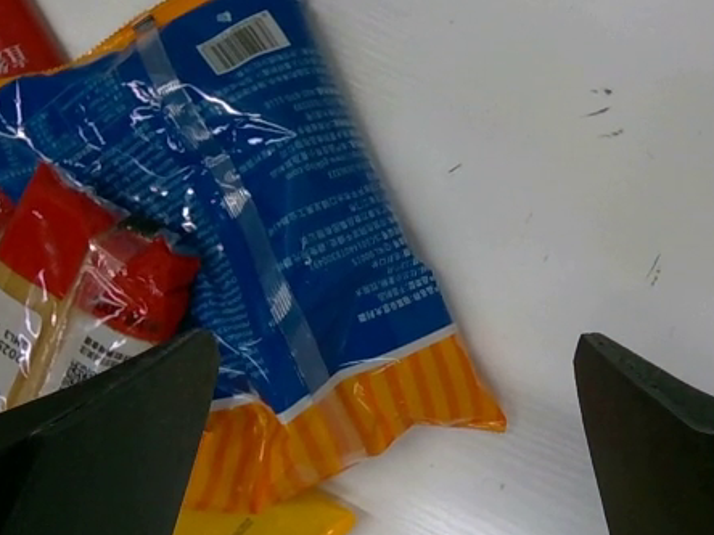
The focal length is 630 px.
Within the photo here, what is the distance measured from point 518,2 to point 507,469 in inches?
9.76

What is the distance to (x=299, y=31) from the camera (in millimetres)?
305

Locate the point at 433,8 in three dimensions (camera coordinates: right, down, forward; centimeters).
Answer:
(4.1, -13.7, 33.0)

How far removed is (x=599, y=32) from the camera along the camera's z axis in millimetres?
320

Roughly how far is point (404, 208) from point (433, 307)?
6.1cm

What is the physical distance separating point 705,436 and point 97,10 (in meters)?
0.367

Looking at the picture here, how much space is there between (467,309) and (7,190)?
22.7cm

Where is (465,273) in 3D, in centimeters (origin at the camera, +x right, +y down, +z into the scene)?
(5.8, 0.3, 33.1)

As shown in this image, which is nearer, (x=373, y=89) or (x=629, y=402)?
(x=629, y=402)

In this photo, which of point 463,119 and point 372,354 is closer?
point 372,354

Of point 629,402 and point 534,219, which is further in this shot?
point 534,219

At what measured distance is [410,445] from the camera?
0.336m

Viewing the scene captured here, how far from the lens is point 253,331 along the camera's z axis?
0.271 m

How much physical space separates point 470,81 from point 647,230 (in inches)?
4.81

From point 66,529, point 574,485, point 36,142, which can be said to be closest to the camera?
point 66,529

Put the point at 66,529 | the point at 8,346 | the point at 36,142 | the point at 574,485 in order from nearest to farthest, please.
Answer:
the point at 66,529 → the point at 8,346 → the point at 36,142 → the point at 574,485

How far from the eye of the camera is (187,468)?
0.138 metres

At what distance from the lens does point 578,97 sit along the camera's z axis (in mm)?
322

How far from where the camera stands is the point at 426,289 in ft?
0.996

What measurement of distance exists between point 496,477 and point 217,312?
0.562 ft

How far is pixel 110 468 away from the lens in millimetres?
105

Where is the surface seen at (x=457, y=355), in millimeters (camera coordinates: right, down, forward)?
(49, 43, 302)

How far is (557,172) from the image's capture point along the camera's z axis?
1.062ft
